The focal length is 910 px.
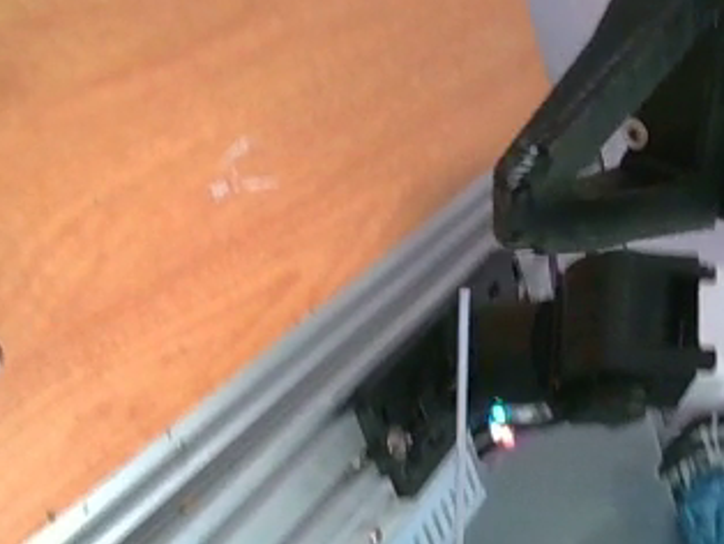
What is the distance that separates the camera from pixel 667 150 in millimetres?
181

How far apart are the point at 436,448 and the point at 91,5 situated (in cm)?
27.9

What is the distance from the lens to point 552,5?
717 mm

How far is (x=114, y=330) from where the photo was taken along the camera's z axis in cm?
35.1

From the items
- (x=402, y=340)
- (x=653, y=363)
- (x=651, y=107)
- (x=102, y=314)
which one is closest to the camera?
(x=651, y=107)

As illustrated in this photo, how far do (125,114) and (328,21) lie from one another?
0.509 feet

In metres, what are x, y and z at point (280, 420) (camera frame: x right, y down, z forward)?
(-0.037, 0.069, 0.420)

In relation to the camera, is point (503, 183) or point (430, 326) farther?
point (430, 326)

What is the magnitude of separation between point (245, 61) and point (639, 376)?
9.48 inches

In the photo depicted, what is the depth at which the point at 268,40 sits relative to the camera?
44.5cm

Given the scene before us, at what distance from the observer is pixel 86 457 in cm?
33.5

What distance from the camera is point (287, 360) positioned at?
0.430 metres

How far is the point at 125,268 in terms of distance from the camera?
1.182 ft

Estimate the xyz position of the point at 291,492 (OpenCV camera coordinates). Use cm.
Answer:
(-3.2, 10.1, 41.4)

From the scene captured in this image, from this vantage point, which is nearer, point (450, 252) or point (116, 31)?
point (116, 31)

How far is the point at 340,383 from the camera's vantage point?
0.452 meters

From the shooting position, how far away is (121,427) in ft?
1.143

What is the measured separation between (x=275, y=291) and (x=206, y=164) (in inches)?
2.62

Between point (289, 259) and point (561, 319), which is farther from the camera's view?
point (561, 319)

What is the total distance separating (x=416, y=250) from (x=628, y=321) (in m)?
0.141

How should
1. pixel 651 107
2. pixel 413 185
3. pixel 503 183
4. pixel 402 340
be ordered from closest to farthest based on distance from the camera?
pixel 503 183, pixel 651 107, pixel 402 340, pixel 413 185

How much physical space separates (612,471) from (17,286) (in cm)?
52.6

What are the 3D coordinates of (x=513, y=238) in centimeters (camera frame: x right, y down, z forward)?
(2.4, -0.5, 14.3)
